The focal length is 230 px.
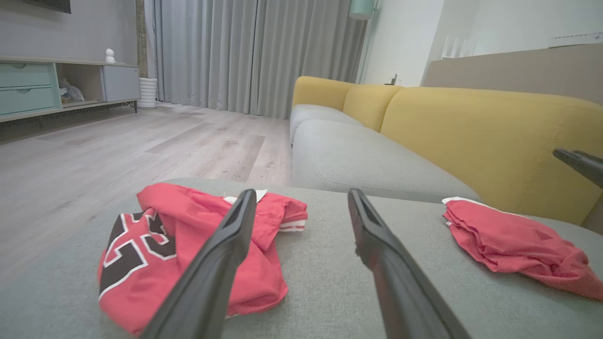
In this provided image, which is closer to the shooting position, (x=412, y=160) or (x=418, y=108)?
(x=412, y=160)

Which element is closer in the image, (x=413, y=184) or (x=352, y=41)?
(x=413, y=184)

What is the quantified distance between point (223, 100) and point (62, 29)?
1886mm

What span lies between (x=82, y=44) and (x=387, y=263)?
3.130m

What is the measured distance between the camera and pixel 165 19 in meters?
3.048

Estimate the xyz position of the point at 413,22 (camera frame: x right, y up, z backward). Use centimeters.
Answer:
(97.9, 137.4, -195.5)

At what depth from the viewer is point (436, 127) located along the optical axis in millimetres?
1059

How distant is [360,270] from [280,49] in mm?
3640

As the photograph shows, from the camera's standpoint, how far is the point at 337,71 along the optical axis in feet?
11.359

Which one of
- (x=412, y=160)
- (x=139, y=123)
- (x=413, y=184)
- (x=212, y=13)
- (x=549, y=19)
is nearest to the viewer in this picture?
(x=413, y=184)

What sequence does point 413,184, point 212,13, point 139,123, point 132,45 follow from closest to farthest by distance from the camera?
point 413,184, point 139,123, point 132,45, point 212,13

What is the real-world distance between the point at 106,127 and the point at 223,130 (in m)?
0.966

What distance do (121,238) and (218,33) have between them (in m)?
3.771

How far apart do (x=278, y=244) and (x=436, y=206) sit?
371 millimetres

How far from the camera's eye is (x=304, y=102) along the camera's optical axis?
280.9 cm

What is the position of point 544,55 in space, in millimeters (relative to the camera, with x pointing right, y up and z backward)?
(1005, 517, -887)

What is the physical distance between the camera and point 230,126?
101.22 inches

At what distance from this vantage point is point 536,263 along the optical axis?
0.889 feet

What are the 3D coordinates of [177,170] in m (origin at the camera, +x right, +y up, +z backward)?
(-0.722, 0.057, -1.334)

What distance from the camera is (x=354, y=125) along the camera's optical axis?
1.697 m

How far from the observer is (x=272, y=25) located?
3.168 m

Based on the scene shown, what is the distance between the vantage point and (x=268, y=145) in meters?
2.098

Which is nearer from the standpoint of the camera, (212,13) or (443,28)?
(443,28)
